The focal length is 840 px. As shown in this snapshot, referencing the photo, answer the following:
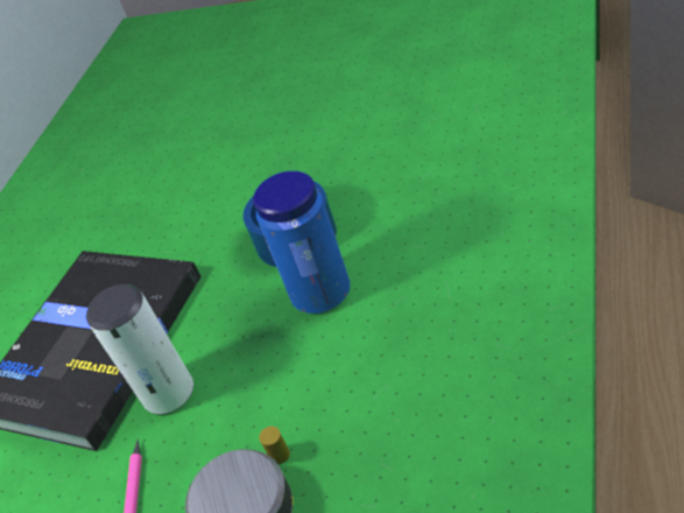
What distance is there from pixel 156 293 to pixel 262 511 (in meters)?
0.312

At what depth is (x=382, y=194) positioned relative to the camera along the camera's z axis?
3.121 feet

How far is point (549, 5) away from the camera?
1.150 m

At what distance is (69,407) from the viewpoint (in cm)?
79.9

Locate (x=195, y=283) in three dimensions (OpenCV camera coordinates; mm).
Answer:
(-161, 30, 914)

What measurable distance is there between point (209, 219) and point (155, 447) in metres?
0.314

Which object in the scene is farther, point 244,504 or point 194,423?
point 194,423

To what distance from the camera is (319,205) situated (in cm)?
76.8

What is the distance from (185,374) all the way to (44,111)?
2.087 feet

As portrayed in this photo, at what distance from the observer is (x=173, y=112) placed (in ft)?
3.903

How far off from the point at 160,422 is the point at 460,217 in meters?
0.374

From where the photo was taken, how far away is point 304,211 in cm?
75.4

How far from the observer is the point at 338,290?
82.8 cm

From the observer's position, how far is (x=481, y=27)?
45.33 inches

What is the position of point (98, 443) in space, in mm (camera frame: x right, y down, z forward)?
(-231, 177, 785)
